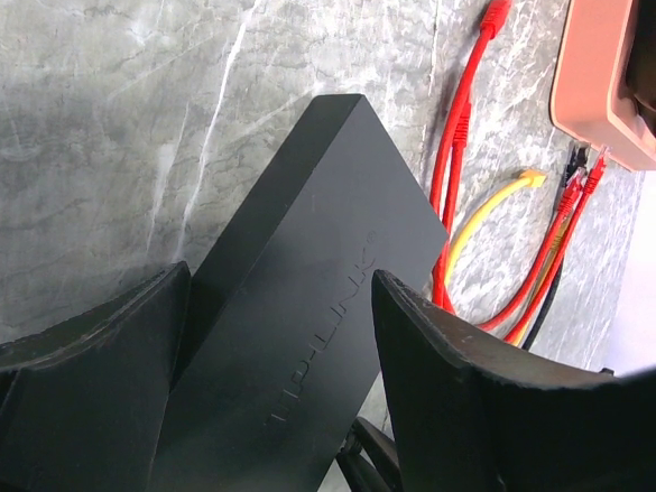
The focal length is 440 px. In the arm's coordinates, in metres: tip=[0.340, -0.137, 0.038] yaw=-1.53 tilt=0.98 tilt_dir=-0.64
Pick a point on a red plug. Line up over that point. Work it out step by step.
Red plug: pixel (498, 9)
Going straight down, the gripper lands at: (278, 277)
Error right in the picture ≈ 0.170 m
Error up in the picture ≈ 0.122 m
Picture right, in the arm's axes = (cos(yaw), sin(yaw)) = (cos(-1.53), sin(-1.53)) = (0.041, -0.999)
Picture up, in the arm's axes = (-sin(yaw), cos(yaw)) = (0.999, 0.041)
Move = error right * picture right + error up * picture up = 0.170 * (0.041, -0.999) + 0.122 * (0.999, 0.041) = (0.129, -0.165) m
Goal = tip + move = (0.340, -0.137) + (0.129, -0.165) = (0.469, -0.302) m
Distance to move = sqrt(0.129^2 + (-0.165)^2) = 0.209 m
Already lined up (within 0.02 m)? 0.209 >= 0.02, so no
